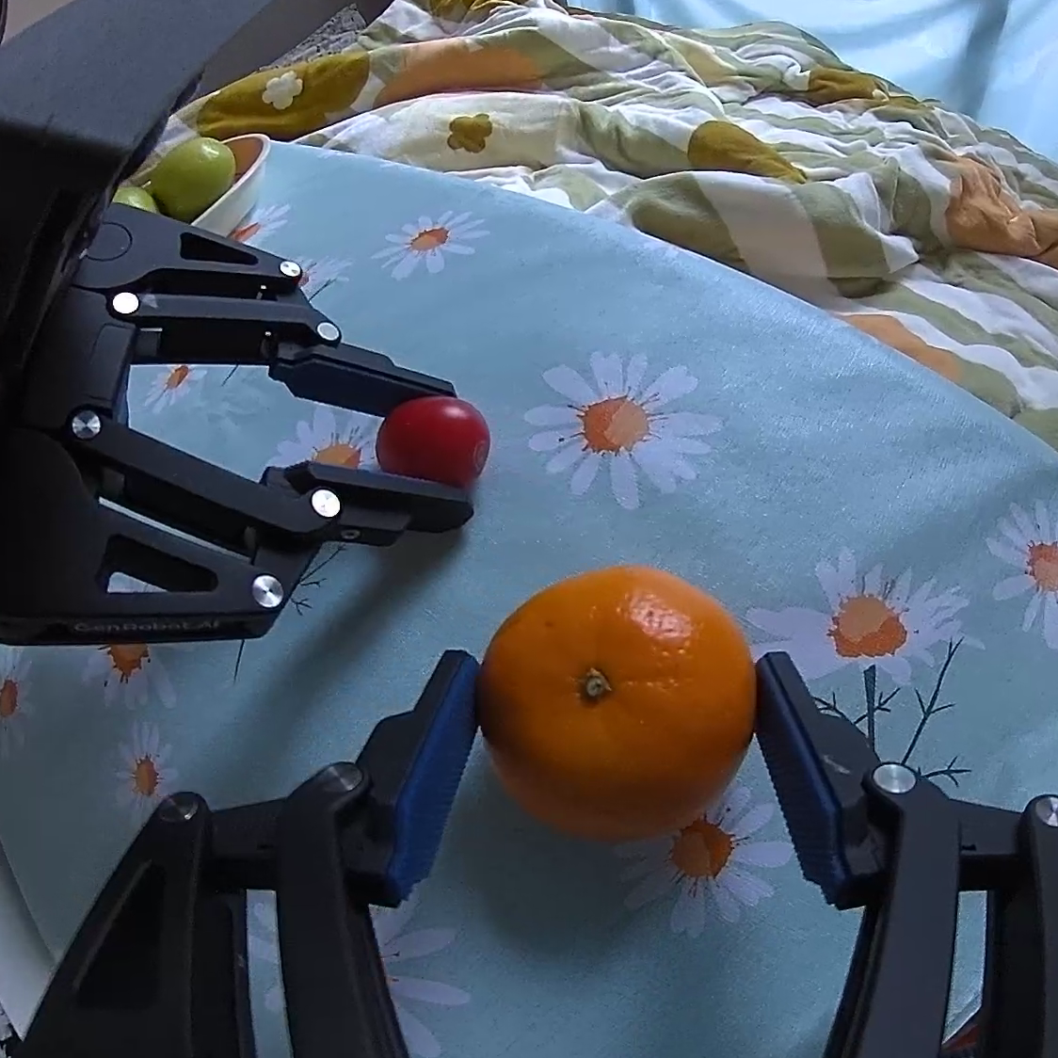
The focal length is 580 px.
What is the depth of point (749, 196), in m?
0.424
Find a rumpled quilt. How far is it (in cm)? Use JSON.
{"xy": [799, 114], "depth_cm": 71.0}
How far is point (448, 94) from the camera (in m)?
0.678
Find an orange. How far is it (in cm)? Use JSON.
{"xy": [617, 697], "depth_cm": 10.0}
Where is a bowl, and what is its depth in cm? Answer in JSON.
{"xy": [234, 189], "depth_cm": 24.4}
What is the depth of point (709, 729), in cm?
10.0
